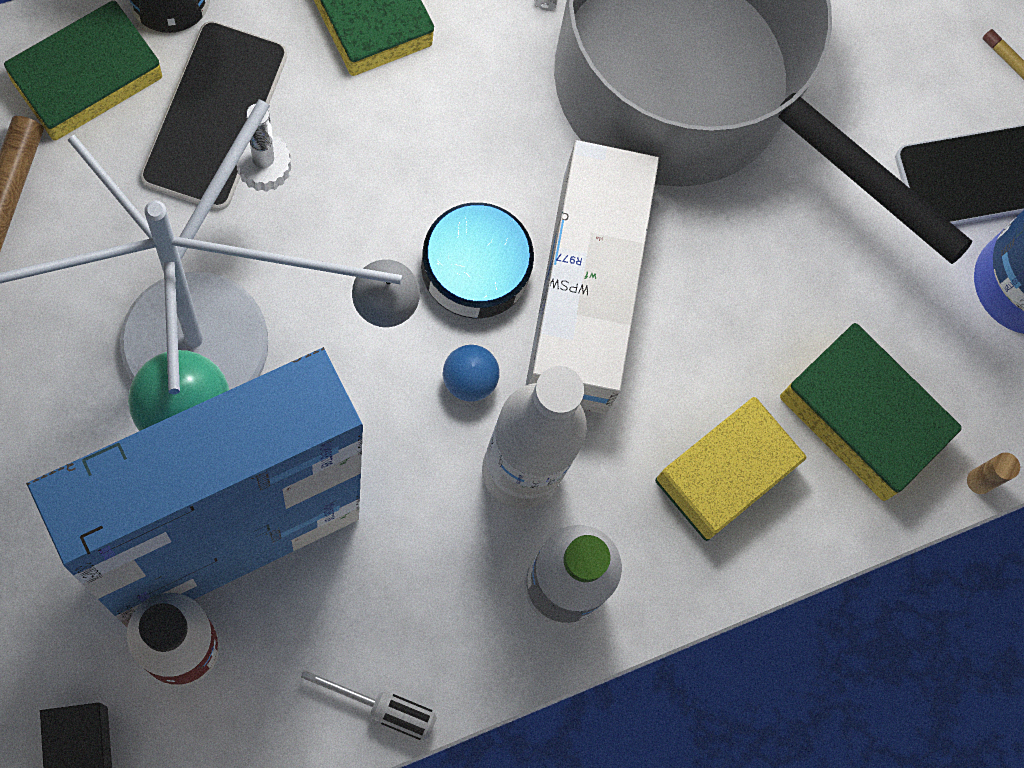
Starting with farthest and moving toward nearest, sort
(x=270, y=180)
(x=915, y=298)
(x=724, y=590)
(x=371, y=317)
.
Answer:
(x=915, y=298) > (x=724, y=590) > (x=270, y=180) > (x=371, y=317)

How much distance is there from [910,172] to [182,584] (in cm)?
66.1

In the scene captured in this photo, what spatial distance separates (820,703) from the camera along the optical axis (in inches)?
79.18

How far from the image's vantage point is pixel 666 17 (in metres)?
1.347

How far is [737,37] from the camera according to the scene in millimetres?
1348

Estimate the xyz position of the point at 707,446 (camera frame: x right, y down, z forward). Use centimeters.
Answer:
(14.5, 4.6, 122.0)

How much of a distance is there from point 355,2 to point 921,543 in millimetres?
608

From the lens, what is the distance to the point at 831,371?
124.2 cm

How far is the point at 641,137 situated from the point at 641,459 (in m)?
0.244

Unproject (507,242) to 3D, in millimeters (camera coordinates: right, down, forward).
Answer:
(-3, -108, 1248)

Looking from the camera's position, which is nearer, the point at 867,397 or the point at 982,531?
the point at 867,397

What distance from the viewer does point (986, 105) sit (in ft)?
4.458

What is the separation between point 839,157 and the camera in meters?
1.199

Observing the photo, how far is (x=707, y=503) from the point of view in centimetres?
120.9

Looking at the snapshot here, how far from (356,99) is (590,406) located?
311mm

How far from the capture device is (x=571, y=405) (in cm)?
101.4

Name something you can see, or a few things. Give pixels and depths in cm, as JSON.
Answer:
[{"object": "can", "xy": [477, 260], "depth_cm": 124.1}, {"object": "ball", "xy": [385, 296], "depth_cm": 101.4}]

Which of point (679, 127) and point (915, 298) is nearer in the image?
point (679, 127)
